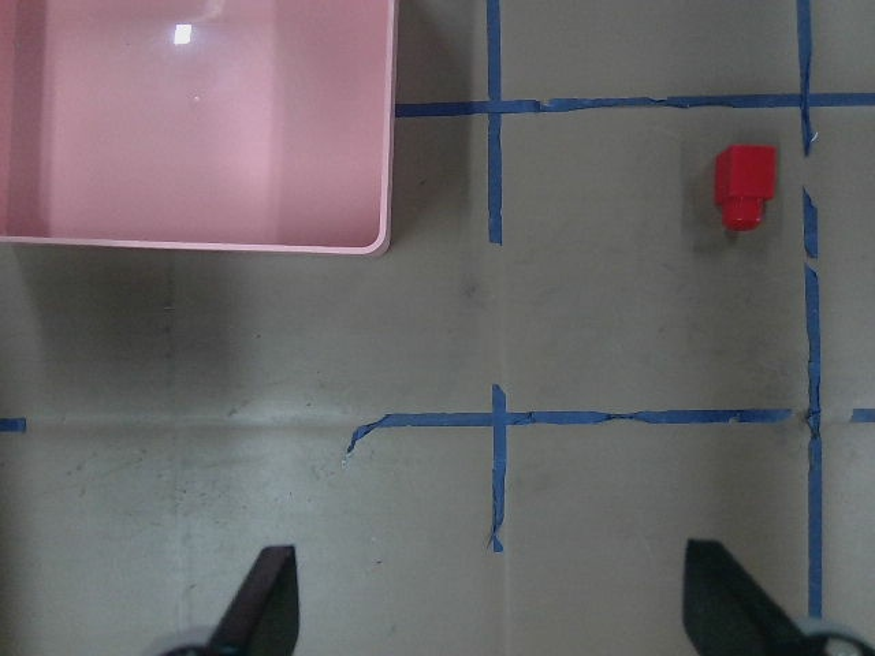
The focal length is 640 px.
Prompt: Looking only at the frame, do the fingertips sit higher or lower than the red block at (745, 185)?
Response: lower

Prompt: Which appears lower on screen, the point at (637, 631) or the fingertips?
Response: the point at (637, 631)

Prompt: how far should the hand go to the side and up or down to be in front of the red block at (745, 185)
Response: right: 20.4 cm; up: 12.6 cm

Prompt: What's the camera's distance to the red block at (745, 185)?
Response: 45.0 cm

